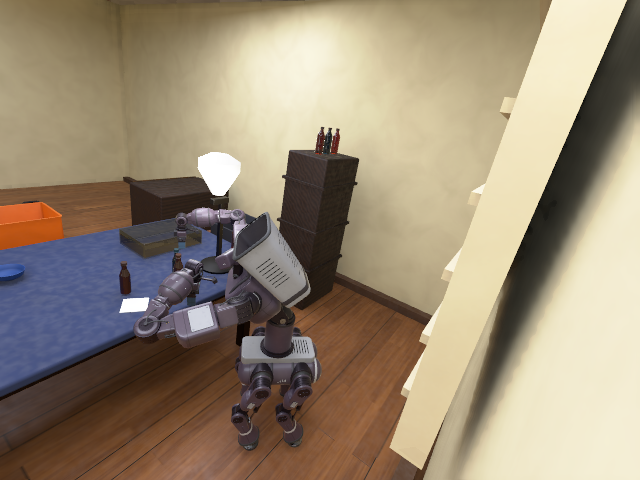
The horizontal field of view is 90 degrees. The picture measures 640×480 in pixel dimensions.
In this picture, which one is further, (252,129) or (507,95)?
(252,129)

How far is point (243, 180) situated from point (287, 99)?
1.343m

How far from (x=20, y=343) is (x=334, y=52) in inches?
139.26

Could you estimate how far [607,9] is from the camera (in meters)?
0.404

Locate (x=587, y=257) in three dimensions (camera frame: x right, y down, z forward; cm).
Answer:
(32.1, 2.1, 38.2)

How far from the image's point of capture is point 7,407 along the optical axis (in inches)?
74.29

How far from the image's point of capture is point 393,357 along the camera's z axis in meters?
2.852

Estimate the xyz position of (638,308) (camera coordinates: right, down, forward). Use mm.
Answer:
(213, 46, 213)

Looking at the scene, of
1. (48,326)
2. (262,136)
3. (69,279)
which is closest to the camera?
(48,326)

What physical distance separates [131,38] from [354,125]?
179.96 inches

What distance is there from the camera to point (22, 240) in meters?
3.310

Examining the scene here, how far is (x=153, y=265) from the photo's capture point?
7.203 feet

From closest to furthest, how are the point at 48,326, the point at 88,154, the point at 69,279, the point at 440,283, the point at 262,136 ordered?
the point at 48,326 → the point at 69,279 → the point at 440,283 → the point at 262,136 → the point at 88,154

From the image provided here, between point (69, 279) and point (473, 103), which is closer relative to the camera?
point (69, 279)

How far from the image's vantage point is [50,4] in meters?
4.678

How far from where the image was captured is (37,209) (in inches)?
148.21

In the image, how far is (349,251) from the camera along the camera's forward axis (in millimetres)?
3903

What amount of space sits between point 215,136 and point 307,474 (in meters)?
4.398

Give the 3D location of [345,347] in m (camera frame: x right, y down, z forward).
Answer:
(0.230, 0.971, 2.869)

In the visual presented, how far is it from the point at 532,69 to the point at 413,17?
3120mm

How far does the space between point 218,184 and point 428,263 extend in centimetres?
234.3

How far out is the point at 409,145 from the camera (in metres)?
3.216

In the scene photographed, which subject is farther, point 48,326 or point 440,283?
point 440,283
